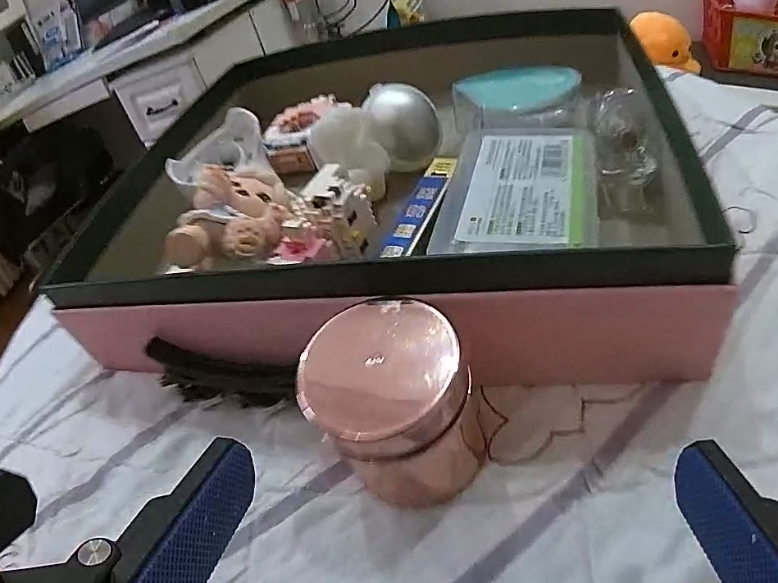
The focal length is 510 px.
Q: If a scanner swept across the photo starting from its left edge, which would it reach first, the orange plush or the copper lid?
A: the copper lid
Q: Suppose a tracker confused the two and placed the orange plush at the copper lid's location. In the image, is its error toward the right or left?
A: left
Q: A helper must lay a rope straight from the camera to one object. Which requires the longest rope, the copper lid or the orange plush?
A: the orange plush
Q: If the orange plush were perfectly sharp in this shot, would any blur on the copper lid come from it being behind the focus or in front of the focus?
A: in front of the focus
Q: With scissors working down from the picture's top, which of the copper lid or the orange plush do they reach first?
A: the orange plush
